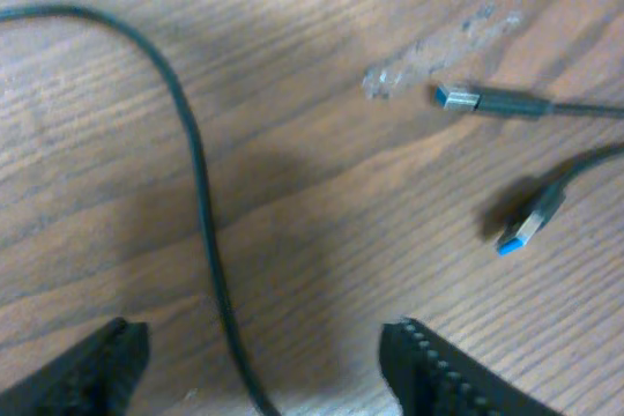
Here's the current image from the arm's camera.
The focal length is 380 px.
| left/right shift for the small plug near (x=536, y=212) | 9.9cm to the right. |
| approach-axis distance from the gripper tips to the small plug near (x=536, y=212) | 5.0cm. |
